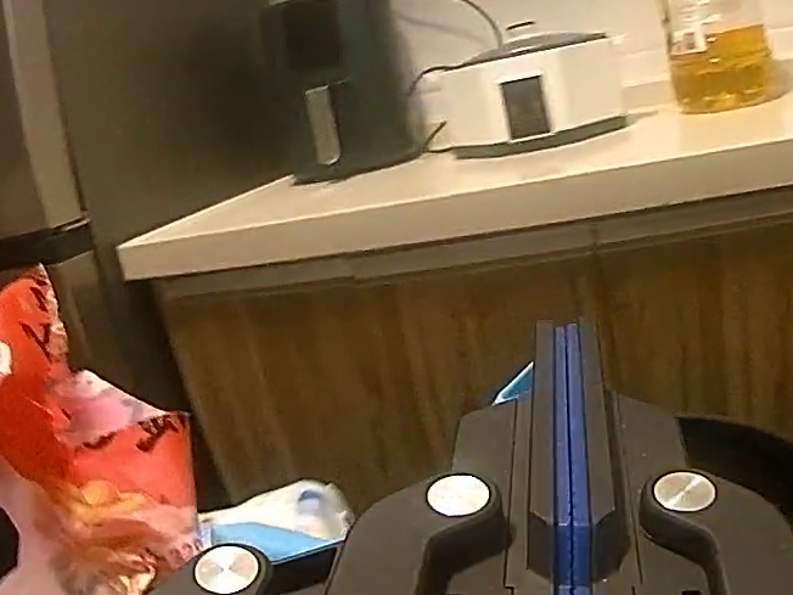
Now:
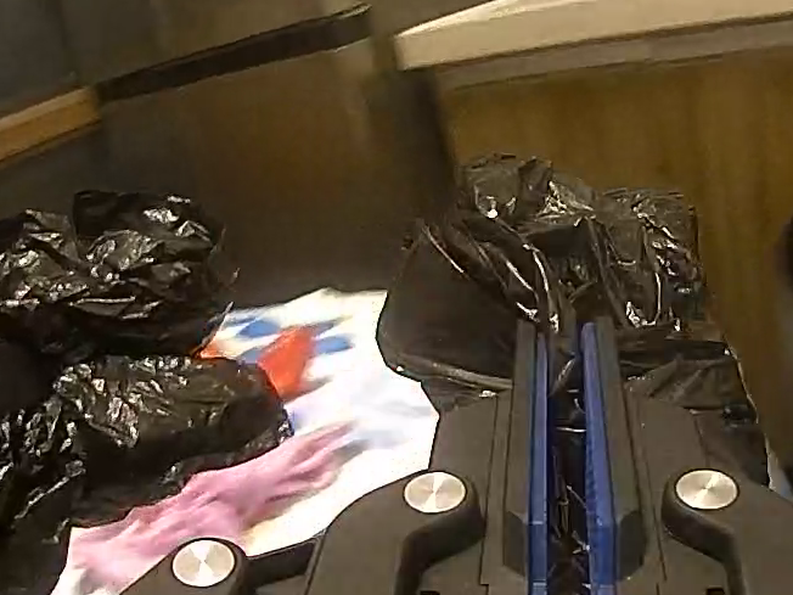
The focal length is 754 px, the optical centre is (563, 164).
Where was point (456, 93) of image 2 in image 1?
[177, 303]
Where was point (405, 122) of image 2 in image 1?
[129, 333]
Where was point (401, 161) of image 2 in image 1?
[128, 372]
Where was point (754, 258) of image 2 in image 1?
hidden
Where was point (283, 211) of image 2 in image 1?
hidden
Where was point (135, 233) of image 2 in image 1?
moved
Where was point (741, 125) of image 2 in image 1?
[444, 341]
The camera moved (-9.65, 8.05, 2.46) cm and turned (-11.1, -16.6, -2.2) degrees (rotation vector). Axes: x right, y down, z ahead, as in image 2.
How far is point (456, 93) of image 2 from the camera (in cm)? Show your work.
Same point in image 1: (177, 303)
Lens distortion: too large to triangulate
Estimated depth ≈ 101.3 cm
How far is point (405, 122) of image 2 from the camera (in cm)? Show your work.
Same point in image 1: (129, 333)
Lens distortion: too large to triangulate
Estimated depth ≈ 101.4 cm
